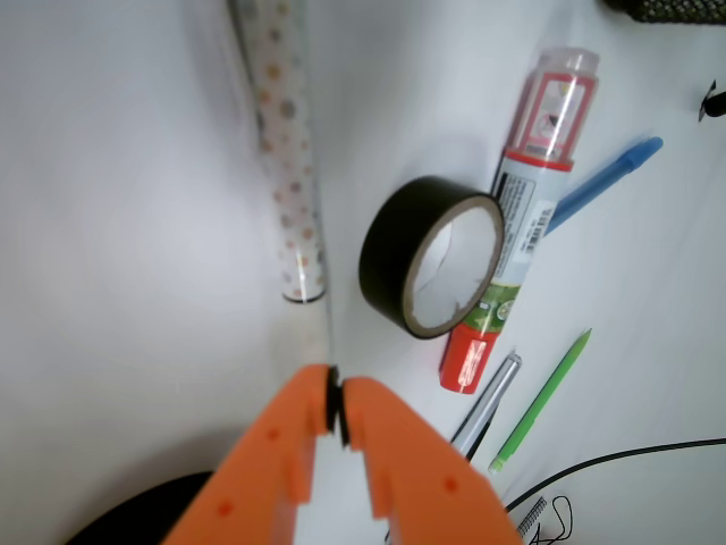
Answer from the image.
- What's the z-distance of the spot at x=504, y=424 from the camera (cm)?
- 29.0 cm.
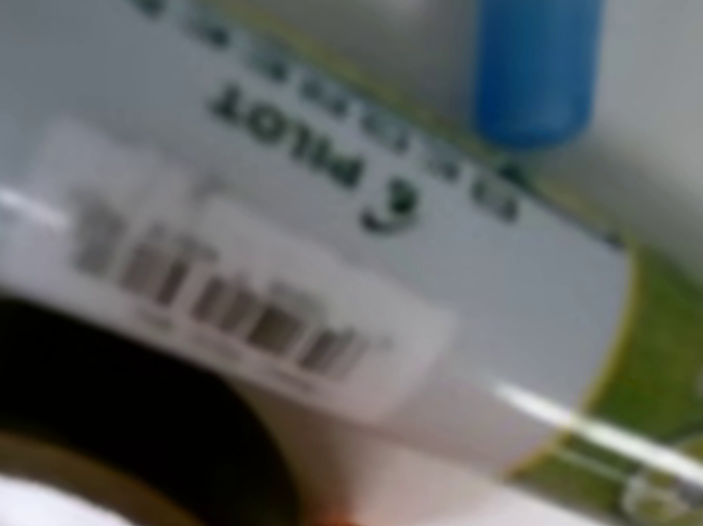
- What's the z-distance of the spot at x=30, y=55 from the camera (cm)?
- 3.3 cm.
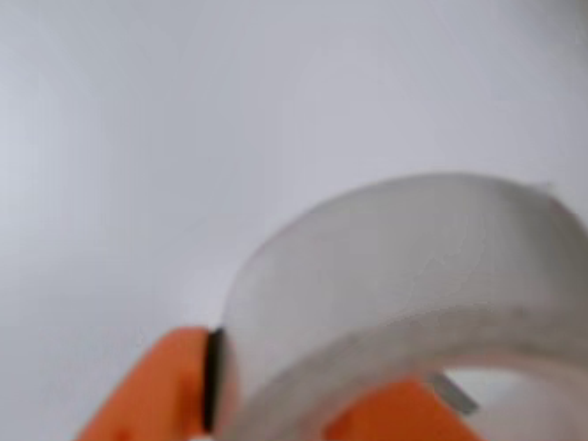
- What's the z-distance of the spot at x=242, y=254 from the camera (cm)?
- 18.2 cm.
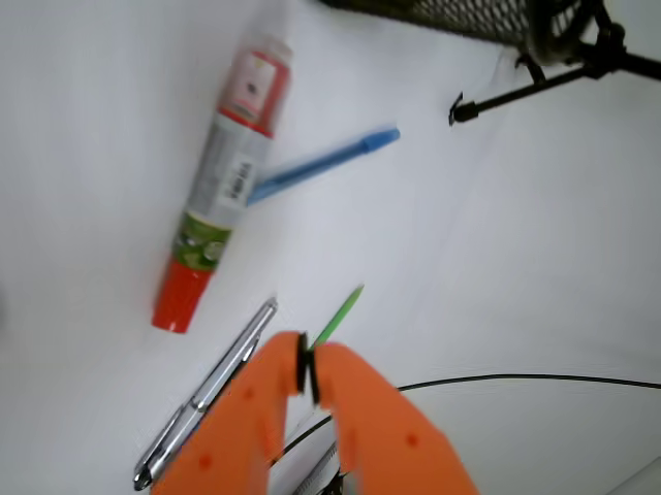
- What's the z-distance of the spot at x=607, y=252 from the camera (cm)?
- 48.3 cm.
